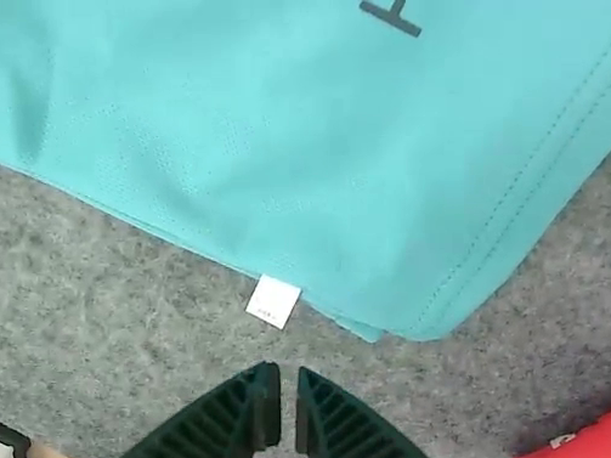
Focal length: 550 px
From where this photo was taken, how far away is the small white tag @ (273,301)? 202 millimeters
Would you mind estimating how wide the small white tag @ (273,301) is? 16 millimeters
